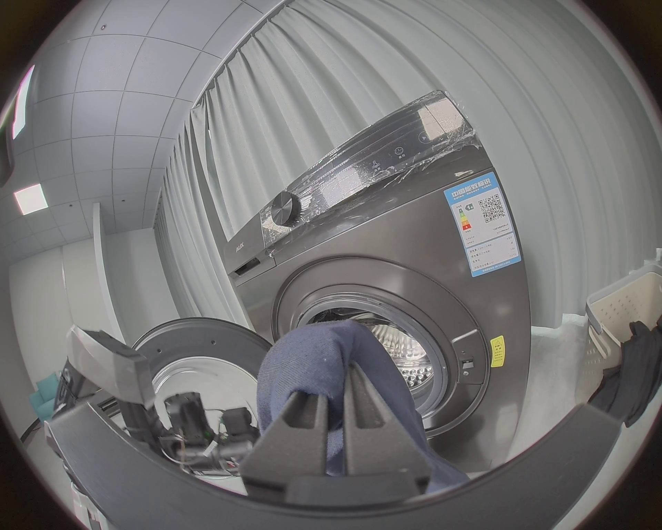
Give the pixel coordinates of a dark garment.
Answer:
(631,373)

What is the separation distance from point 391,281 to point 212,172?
5.644ft

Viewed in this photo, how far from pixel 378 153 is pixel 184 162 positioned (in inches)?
84.28

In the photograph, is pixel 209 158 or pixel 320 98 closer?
pixel 320 98

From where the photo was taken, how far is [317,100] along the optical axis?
79.2cm

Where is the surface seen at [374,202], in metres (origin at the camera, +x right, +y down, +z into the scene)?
(0.056, -0.081, 0.226)

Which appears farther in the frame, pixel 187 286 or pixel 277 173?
pixel 187 286

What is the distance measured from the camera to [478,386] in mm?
201

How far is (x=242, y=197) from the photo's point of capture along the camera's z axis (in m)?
1.17

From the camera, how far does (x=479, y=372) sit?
19.8 cm

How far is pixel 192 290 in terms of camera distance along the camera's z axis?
198.9 cm

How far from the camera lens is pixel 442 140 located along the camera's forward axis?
0.16 meters

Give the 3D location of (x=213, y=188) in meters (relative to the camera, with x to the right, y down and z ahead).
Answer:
(-0.992, -0.637, 1.268)

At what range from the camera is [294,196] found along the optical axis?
28.7cm

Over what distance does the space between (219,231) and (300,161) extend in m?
0.90

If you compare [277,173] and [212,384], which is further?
[277,173]

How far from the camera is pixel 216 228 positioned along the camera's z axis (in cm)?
130.5

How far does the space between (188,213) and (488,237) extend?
2.16 m
